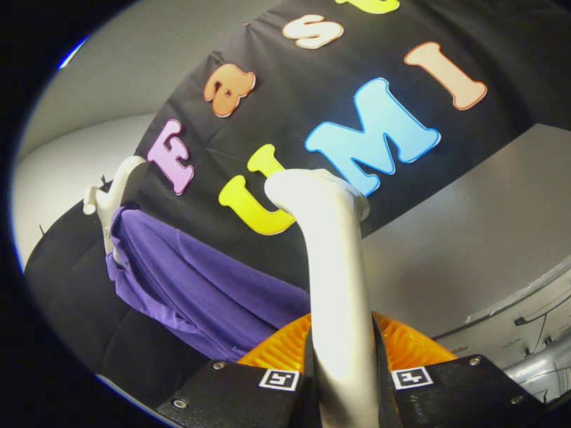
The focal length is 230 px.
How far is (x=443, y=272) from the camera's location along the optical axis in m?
0.268

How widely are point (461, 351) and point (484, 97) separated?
79.4cm

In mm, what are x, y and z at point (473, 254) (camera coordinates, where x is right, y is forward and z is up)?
(262, 242, -69)

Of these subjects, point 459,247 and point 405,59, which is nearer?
point 459,247

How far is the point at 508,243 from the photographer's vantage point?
0.197 m

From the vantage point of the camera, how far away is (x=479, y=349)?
0.470 feet

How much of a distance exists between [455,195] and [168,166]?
1058 mm

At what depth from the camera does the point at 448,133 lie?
52.2cm

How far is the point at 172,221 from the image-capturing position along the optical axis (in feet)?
3.191

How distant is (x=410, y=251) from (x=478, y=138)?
512 millimetres

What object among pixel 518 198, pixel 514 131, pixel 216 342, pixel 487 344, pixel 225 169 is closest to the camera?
pixel 487 344

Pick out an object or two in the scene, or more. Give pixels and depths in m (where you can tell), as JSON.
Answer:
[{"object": "purple shirt", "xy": [197, 289], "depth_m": 0.325}, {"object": "white steamer", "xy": [337, 283], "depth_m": 0.109}, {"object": "white hanger", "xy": [116, 198]}]

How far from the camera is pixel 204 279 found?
319mm

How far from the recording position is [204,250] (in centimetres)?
33.2

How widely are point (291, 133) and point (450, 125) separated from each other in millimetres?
505

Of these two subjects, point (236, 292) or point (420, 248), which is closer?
point (236, 292)

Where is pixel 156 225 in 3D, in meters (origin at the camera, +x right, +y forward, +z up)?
(-0.208, 0.324, -0.020)

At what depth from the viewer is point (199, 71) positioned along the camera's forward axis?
75.5 cm
